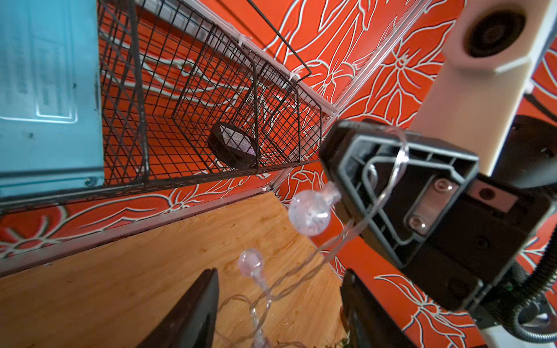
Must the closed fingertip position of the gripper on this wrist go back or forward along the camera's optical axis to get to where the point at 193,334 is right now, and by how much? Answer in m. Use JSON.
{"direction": "back", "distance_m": 0.022}

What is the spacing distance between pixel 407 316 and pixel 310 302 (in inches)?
16.33

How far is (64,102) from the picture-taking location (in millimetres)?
106

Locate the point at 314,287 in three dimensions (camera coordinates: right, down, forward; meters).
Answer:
(0.101, 0.343, 0.599)

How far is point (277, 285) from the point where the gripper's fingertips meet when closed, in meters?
0.487

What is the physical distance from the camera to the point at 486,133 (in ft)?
0.338

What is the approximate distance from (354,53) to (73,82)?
63.0 cm

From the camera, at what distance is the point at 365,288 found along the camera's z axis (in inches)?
3.16

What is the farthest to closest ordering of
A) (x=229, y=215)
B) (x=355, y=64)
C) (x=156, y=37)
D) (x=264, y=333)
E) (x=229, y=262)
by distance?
(x=355, y=64)
(x=229, y=215)
(x=229, y=262)
(x=264, y=333)
(x=156, y=37)

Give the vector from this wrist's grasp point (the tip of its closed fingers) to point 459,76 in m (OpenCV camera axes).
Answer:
(0.099, -0.099, 0.014)

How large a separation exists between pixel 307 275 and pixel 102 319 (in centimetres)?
47.7

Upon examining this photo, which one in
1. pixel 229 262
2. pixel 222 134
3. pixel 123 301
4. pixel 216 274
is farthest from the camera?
pixel 229 262

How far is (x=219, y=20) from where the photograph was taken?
224 mm

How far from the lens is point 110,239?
369mm

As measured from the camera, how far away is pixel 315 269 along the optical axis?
634mm

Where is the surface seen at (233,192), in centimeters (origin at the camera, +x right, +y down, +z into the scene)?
(-16.7, 7.9, 67.0)

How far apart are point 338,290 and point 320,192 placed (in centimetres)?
71.2

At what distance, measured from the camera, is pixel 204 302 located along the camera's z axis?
0.268 ft

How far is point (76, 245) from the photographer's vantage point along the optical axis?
0.332 m

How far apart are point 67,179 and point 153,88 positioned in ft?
0.605

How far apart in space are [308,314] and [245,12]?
629mm

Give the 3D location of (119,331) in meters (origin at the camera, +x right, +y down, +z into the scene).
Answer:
(-0.239, 0.224, 0.287)

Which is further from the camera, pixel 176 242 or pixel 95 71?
pixel 176 242

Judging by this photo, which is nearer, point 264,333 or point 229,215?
point 264,333

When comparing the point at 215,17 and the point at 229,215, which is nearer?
the point at 215,17

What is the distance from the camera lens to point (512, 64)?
3.59 inches

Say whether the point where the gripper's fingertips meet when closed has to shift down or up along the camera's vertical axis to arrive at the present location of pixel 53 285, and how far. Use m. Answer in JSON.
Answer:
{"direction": "down", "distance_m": 0.105}
